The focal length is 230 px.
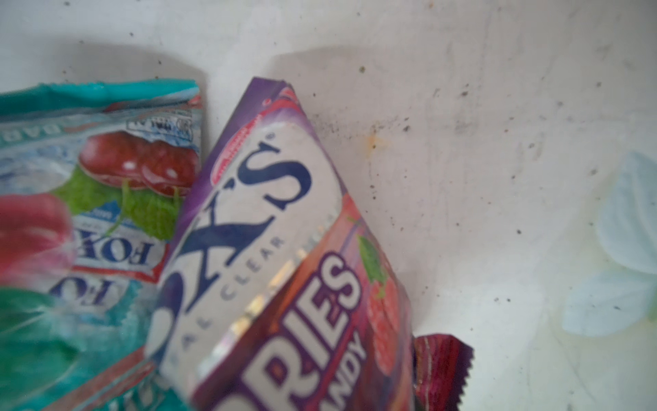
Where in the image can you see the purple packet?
(285,249)

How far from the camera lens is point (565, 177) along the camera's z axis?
10.4 centimetres

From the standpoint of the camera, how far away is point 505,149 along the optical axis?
10.2 cm

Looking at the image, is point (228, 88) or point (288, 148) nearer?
point (288, 148)

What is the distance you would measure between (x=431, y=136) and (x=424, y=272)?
6.0cm

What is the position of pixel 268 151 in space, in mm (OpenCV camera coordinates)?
(-15, -17, 64)

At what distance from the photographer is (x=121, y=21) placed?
0.318 feet

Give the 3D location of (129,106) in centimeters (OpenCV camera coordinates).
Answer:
(-7.4, -4.0, 8.8)

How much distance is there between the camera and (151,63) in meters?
0.10

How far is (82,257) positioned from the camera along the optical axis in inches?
2.59

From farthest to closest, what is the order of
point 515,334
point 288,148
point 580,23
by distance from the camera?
point 515,334, point 580,23, point 288,148

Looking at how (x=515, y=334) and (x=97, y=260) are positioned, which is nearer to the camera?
(x=97, y=260)

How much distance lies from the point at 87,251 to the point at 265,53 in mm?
92

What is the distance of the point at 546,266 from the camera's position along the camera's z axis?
111mm

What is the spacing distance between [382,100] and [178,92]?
0.08 meters

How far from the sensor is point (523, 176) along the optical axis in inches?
4.09

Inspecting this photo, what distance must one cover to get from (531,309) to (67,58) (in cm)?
24.1

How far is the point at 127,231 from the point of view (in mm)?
73
